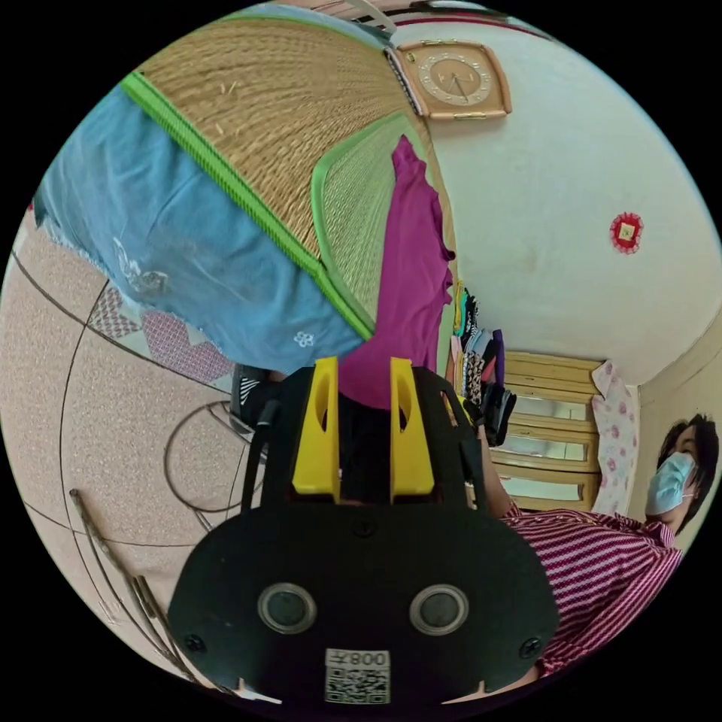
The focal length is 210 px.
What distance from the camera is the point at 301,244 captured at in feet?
0.512

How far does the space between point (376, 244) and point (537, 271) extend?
1.581 meters

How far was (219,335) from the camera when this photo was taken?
327 mm

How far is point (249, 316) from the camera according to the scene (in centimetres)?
24.2

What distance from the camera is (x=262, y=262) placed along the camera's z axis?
15.6 centimetres

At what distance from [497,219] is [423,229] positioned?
0.861 metres

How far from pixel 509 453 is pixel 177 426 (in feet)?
8.486

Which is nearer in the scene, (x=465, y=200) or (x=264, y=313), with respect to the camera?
(x=264, y=313)

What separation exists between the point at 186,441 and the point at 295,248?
31.69 inches

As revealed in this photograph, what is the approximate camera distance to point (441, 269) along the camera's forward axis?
2.623 ft

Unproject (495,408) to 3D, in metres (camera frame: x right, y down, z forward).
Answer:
(1.046, 0.312, 1.493)

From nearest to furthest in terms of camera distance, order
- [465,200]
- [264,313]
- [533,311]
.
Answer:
[264,313]
[465,200]
[533,311]

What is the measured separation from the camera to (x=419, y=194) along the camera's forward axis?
19.57 inches

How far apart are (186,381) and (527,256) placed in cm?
195.4

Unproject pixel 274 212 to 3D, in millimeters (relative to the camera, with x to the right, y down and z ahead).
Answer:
(-68, -119, 128)

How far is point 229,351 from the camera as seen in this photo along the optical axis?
1.186 ft

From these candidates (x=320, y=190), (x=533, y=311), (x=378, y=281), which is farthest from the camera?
(x=533, y=311)

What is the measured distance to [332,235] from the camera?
183 millimetres

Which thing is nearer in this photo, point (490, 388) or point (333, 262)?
point (333, 262)

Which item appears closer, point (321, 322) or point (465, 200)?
point (321, 322)

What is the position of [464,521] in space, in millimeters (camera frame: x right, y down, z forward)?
(28, 43, 47)

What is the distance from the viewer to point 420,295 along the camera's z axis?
1.801 ft

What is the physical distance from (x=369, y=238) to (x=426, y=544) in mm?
316
